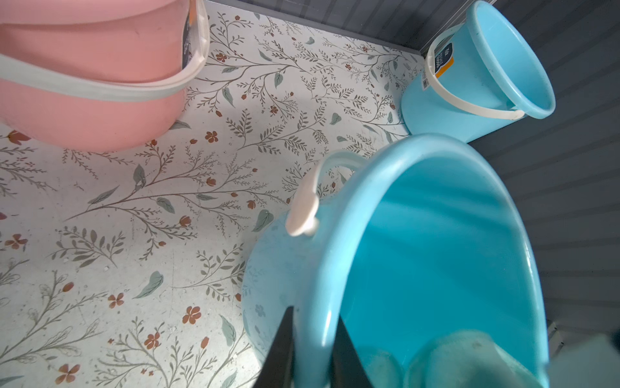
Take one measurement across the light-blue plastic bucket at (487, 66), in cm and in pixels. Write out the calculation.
Real size ≈ 18.8 cm
Opposite edges: (430, 46), (505, 125)
Size in pixels = √((505 − 430)² + (125 − 46)²) = 109 px
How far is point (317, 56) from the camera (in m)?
0.428
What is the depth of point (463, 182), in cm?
14.8
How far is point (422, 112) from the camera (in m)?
0.432
